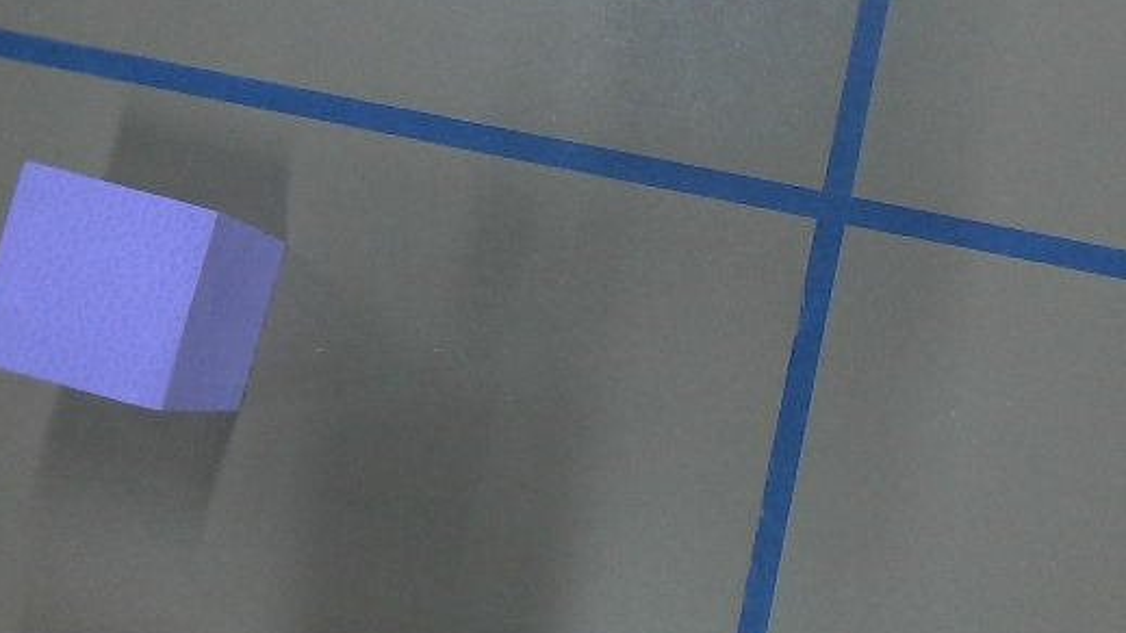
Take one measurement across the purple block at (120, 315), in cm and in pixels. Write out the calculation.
Real span ≈ 5.9 cm
Edges: (98, 395), (154, 196)
Apparent span = √((154 − 98)² + (395 − 196)²) = 207 px
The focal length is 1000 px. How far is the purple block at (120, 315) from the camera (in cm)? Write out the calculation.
Depth = focal length × real span ÷ apparent span = 1000 × 5.9 ÷ 207 = 28.5 cm
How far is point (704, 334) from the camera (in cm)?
34.6
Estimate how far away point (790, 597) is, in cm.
34.0
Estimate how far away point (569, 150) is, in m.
0.351
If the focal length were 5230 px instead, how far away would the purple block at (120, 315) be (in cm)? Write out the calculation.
Depth = focal length × real span ÷ apparent span = 5230 × 5.9 ÷ 207 = 149.1 cm
